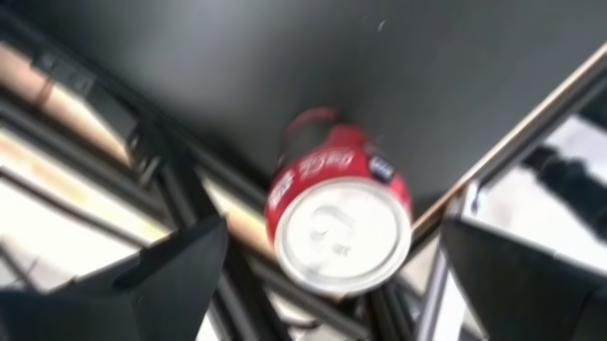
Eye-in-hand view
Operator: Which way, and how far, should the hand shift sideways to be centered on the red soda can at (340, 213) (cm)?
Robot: right 0.6 centimetres
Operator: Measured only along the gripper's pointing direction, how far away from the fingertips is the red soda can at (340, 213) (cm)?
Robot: 3.0 centimetres
